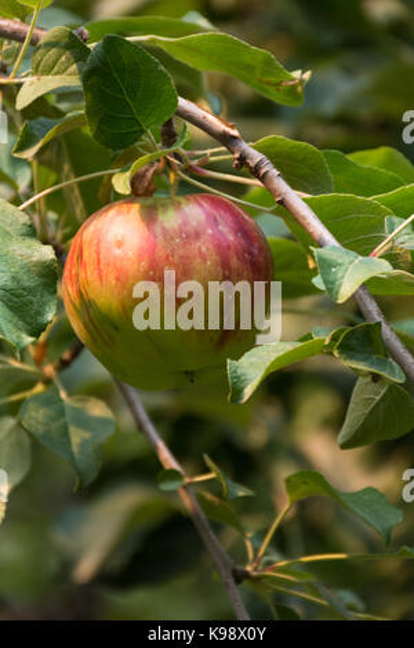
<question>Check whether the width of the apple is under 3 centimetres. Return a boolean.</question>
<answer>false</answer>
